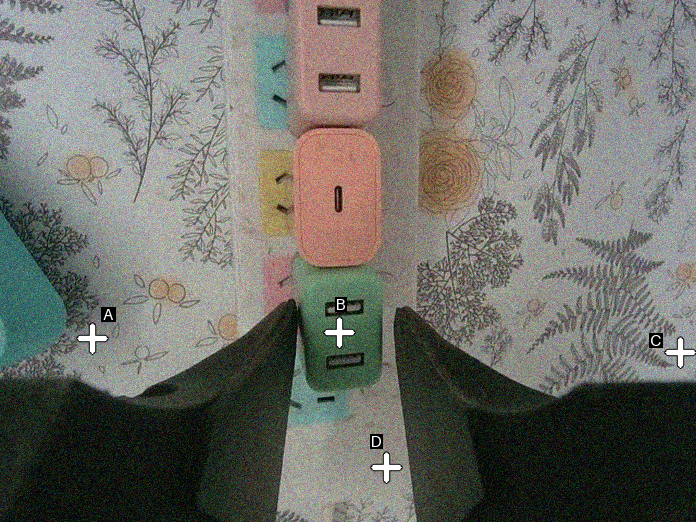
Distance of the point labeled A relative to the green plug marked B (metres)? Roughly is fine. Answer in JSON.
{"estimate_m": 0.13}

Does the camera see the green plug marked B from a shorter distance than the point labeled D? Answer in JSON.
{"estimate": true}

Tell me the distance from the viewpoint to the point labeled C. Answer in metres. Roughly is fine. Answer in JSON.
{"estimate_m": 0.26}

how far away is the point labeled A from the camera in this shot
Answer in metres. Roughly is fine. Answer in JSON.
{"estimate_m": 0.19}

